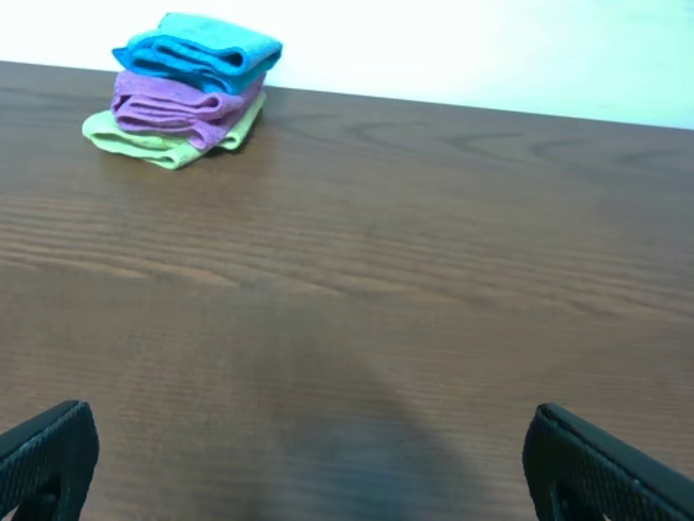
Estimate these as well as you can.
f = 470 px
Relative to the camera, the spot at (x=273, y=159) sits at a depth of 45.0 cm.
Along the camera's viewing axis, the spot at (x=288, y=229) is 37.4 cm out.
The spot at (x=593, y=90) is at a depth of 62.5 cm.
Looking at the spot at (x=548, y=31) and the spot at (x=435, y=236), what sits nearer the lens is the spot at (x=435, y=236).
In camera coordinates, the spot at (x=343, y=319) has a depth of 31.2 cm.
